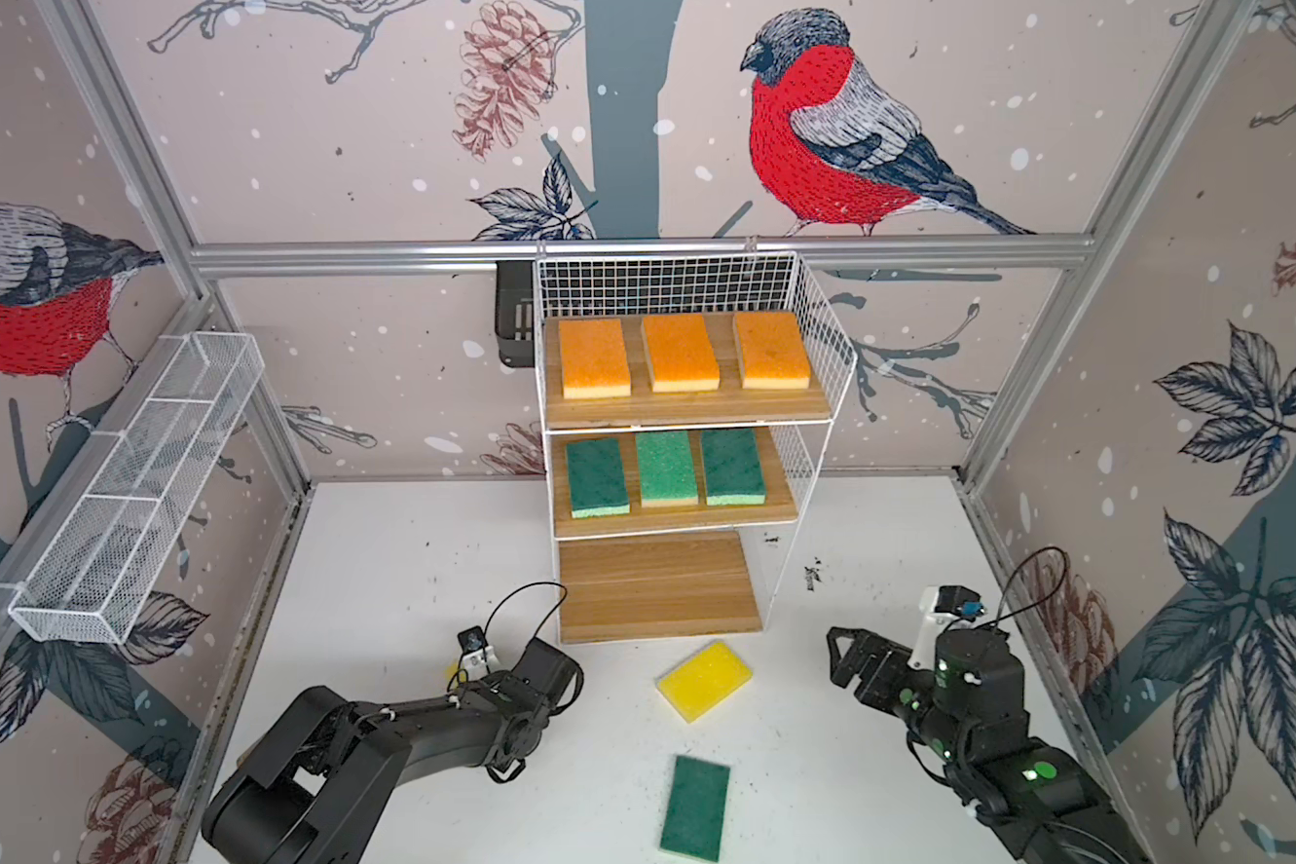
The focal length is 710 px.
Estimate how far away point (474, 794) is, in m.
0.884
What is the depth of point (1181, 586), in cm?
80.9
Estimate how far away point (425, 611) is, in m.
1.071
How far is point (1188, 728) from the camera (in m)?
0.809
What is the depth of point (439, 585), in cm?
110.0
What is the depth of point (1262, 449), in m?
0.701
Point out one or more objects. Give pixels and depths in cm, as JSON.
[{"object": "yellow sponge", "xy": [697, 684], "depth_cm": 96.5}, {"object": "white wire wooden shelf unit", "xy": [688, 408], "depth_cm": 72.9}]
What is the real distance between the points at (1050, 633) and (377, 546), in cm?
105.1
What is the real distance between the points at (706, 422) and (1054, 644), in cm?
72.4
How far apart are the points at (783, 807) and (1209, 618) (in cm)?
51.3
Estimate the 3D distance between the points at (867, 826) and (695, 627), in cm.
33.2
